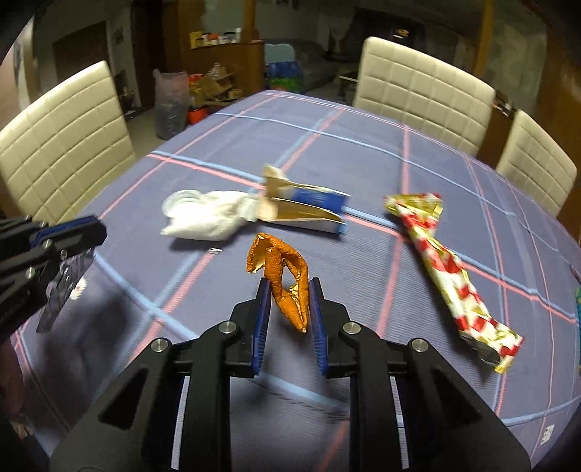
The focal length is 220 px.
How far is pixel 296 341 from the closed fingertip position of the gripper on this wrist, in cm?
3.8

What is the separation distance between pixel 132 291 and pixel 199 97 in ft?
7.744

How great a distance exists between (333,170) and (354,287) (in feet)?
0.507

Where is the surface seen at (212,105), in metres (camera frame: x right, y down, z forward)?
(-0.791, -1.304, 1.920)

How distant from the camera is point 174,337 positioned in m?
0.132

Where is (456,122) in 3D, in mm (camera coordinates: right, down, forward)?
(455, -302, 427)

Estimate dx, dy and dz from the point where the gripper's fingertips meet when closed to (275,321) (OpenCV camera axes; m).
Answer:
(-0.011, 0.025, 0.018)

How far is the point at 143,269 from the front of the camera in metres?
0.164

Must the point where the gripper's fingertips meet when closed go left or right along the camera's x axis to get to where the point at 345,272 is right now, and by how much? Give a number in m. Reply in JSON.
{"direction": "right", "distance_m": 0.044}

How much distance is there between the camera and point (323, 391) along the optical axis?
0.384 ft

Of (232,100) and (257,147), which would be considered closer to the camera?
(257,147)

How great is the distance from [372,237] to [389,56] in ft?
1.720

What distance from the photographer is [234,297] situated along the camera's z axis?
0.516ft

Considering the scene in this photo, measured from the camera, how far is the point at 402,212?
19.3 centimetres

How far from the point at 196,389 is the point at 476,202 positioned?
0.396 m

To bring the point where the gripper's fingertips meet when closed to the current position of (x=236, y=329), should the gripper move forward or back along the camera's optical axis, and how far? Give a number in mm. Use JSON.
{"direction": "back", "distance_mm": 52}

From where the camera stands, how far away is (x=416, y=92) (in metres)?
0.431

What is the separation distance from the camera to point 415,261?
18.6 cm

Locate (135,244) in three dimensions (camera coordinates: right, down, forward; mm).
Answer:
(-149, 11, 179)

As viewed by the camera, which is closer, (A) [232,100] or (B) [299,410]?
(B) [299,410]

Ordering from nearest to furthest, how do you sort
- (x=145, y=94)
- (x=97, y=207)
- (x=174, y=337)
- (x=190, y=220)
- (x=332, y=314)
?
1. (x=332, y=314)
2. (x=174, y=337)
3. (x=190, y=220)
4. (x=97, y=207)
5. (x=145, y=94)

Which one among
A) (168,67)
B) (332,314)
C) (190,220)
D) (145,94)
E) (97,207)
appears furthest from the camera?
(145,94)

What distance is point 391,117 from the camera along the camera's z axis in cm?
50.2

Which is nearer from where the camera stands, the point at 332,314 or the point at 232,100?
the point at 332,314

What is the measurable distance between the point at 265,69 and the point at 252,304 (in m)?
2.684

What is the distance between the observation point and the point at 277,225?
0.204 metres

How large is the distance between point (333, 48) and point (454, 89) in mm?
5614
